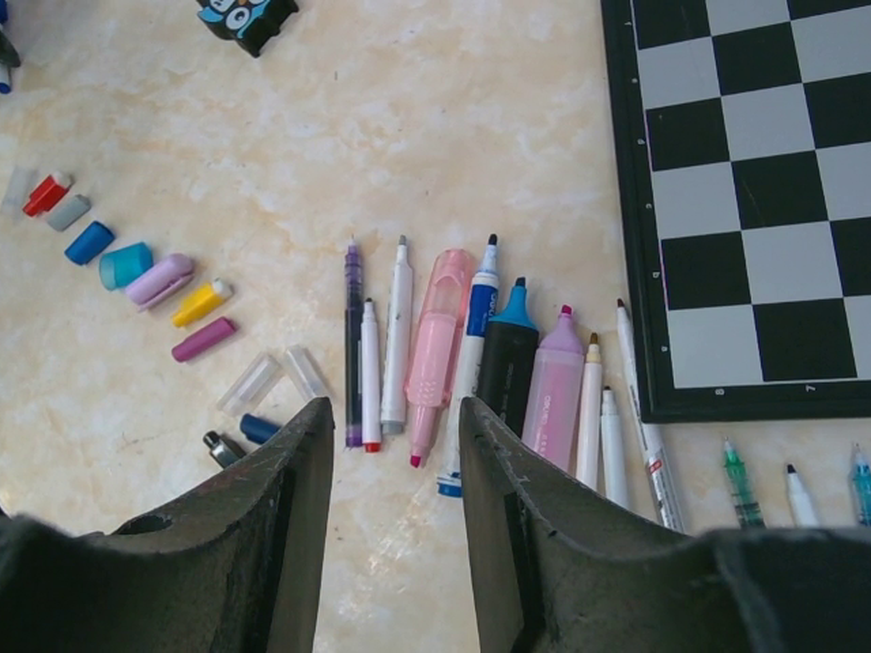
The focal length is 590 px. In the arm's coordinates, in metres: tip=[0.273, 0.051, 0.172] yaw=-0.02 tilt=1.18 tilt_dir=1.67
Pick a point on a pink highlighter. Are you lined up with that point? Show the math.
Pink highlighter: pixel (447, 298)
Spot straight below the gripper: (490, 459)
Error right in the picture: about -0.019 m
Error up in the picture: about 0.084 m
Picture right, in the arm's axes = (cos(yaw), sin(yaw)) = (cos(-0.02), sin(-0.02)) = (1.000, -0.020)
Picture up, in the arm's axes = (-sin(yaw), cos(yaw)) = (0.020, 1.000)
Move = error right * picture right + error up * picture up = -0.019 * (1.000, -0.020) + 0.084 * (0.020, 1.000) = (-0.017, 0.084) m
New position = tip + move = (0.273, 0.051) + (-0.017, 0.084) = (0.256, 0.135) m
Length of the move = sqrt((-0.017)^2 + 0.084^2) = 0.086 m
Lined up (within 0.02 m)? 0.086 >= 0.02, so no
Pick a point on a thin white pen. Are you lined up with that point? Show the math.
Thin white pen: pixel (610, 418)
Spot straight below the gripper: (490, 459)
Error right in the picture: about 0.060 m
Error up in the picture: about 0.017 m
Picture right, in the arm's axes = (cos(yaw), sin(yaw)) = (cos(-0.02), sin(-0.02)) = (1.000, -0.020)
Picture up, in the arm's axes = (-sin(yaw), cos(yaw)) = (0.020, 1.000)
Move = error right * picture right + error up * picture up = 0.060 * (1.000, -0.020) + 0.017 * (0.020, 1.000) = (0.060, 0.016) m
New position = tip + move = (0.273, 0.051) + (0.060, 0.016) = (0.333, 0.067) m
Length of the move = sqrt(0.060^2 + 0.016^2) = 0.062 m
Lined up (within 0.02 m)? 0.062 >= 0.02, so no
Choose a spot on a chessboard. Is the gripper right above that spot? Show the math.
Chessboard: pixel (803, 105)
Spot straight below the gripper: (490, 459)
Error right in the picture: about 0.160 m
Error up in the picture: about 0.158 m
Picture right, in the arm's axes = (cos(yaw), sin(yaw)) = (cos(-0.02), sin(-0.02)) = (1.000, -0.020)
Picture up, in the arm's axes = (-sin(yaw), cos(yaw)) = (0.020, 1.000)
Move = error right * picture right + error up * picture up = 0.160 * (1.000, -0.020) + 0.158 * (0.020, 1.000) = (0.163, 0.155) m
New position = tip + move = (0.273, 0.051) + (0.163, 0.155) = (0.436, 0.206) m
Length of the move = sqrt(0.163^2 + 0.155^2) = 0.225 m
Lined up (within 0.02 m)? 0.225 >= 0.02, so no
